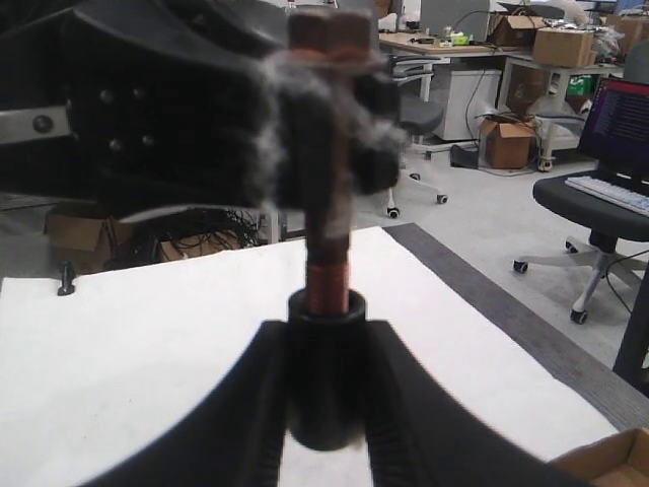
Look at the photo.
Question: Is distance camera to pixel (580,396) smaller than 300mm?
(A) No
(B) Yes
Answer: (A) No

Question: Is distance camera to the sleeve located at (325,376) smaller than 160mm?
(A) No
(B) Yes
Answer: (B) Yes

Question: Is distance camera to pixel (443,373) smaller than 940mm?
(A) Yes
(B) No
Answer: (A) Yes

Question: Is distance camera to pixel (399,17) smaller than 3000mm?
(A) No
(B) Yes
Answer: (A) No

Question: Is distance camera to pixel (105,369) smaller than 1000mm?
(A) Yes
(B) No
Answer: (A) Yes

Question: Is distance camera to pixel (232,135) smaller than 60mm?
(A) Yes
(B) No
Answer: (B) No

